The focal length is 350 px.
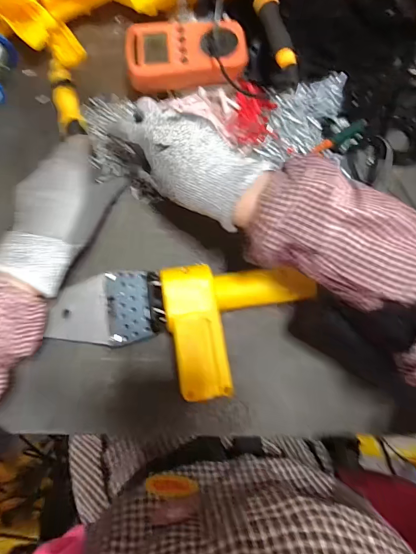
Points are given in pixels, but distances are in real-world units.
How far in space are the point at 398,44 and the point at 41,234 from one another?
1.490ft

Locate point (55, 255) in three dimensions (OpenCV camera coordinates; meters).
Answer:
(-0.132, -0.020, 0.286)

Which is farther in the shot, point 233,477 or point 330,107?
point 330,107

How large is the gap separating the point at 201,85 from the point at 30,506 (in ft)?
3.470

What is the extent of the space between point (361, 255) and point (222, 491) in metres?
0.233

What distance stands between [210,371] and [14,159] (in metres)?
0.325

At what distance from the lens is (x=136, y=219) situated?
377mm

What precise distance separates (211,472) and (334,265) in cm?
23.3

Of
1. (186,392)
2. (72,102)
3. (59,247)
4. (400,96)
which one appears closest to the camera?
(59,247)

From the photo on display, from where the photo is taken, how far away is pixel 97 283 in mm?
342

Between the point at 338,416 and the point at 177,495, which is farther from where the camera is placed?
the point at 338,416

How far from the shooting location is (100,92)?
381 millimetres

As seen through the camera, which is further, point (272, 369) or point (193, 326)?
point (272, 369)

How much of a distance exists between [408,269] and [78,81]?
1.284 ft

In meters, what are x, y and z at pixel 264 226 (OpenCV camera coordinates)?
(0.038, -0.039, 0.255)

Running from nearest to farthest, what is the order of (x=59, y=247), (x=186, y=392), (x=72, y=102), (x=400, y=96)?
(x=59, y=247) < (x=186, y=392) < (x=72, y=102) < (x=400, y=96)

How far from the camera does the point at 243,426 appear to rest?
36.6 centimetres

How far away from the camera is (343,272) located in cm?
26.1

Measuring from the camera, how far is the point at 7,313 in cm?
25.7

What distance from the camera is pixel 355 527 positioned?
0.282 metres

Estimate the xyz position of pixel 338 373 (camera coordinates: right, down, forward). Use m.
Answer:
(0.121, 0.086, 0.386)

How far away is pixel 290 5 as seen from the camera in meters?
0.384

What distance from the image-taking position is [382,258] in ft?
0.842
